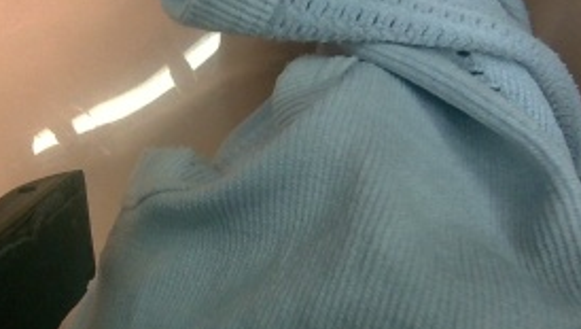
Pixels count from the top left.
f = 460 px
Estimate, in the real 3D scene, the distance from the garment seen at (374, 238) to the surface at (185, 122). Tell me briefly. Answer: About 9.0 centimetres apart.
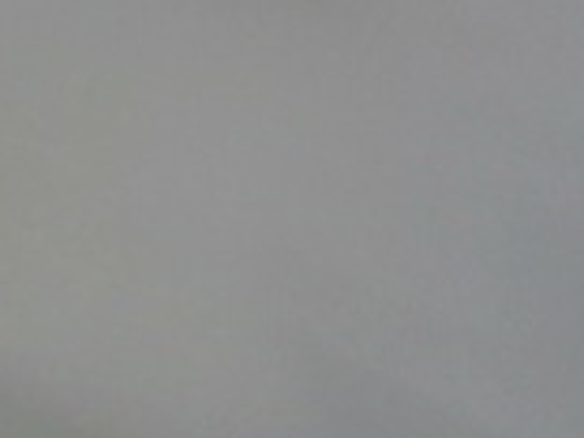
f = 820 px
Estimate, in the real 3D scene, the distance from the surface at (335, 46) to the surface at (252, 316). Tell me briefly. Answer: About 13.5 centimetres apart.
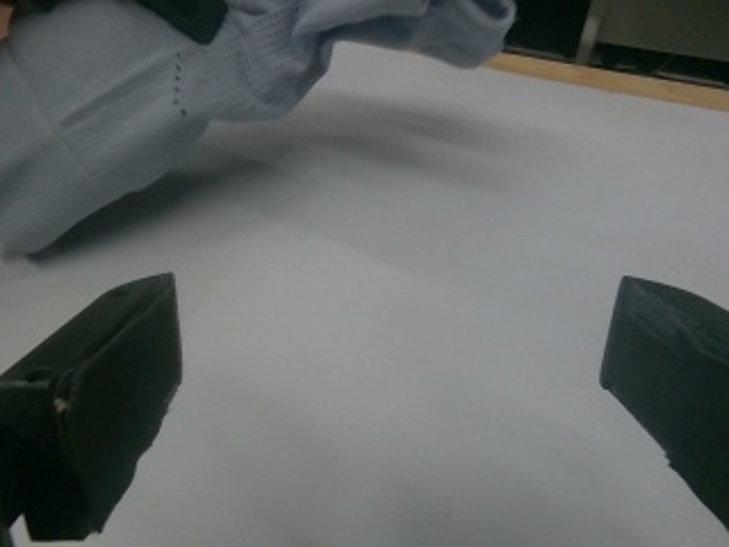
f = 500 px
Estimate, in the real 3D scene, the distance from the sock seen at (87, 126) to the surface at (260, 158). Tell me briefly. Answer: About 11.9 centimetres apart.
